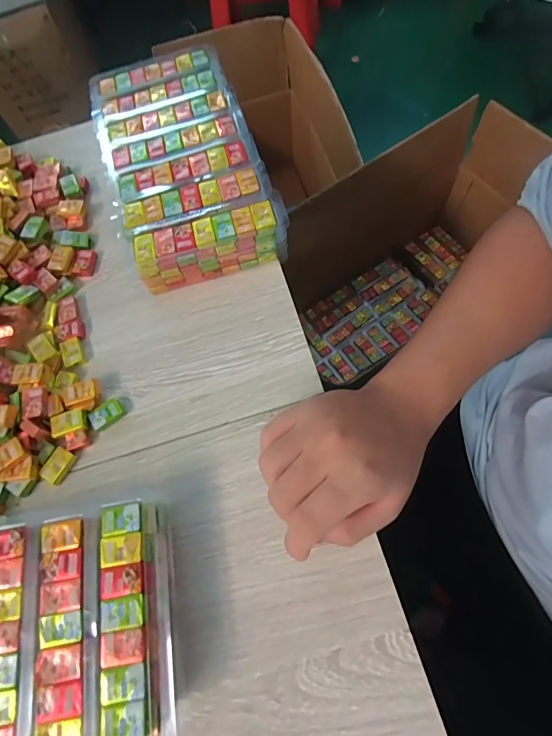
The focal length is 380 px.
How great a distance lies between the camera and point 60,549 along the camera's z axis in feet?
0.800

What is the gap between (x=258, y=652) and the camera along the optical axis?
25.0cm

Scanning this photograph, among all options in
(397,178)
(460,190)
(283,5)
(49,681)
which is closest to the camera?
(49,681)

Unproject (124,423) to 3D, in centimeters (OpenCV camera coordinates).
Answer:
(-12.4, 4.6, 31.4)

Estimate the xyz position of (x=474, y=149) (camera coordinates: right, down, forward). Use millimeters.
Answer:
(402, -443, 776)

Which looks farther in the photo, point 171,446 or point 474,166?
point 474,166

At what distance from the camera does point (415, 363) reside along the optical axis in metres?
0.290

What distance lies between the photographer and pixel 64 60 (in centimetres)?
136.5

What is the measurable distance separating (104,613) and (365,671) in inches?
6.46

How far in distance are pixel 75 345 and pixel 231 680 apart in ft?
0.919

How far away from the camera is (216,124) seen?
0.364 meters

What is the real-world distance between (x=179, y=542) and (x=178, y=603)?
0.038 m

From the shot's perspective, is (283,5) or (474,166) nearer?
(474,166)

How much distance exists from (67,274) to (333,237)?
1.866 ft

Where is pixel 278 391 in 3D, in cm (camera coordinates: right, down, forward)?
(0.2, 1.9, 30.8)

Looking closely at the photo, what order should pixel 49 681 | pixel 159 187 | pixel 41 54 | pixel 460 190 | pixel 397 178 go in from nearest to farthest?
pixel 49 681
pixel 159 187
pixel 397 178
pixel 460 190
pixel 41 54

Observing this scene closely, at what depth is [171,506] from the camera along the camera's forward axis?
28.6cm

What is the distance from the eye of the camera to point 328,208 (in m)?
0.703

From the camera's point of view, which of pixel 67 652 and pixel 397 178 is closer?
pixel 67 652

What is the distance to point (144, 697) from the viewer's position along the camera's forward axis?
0.212 metres

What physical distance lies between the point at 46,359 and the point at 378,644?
1.079 ft

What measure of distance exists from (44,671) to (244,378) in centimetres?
21.9

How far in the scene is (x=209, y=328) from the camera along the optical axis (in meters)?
0.335
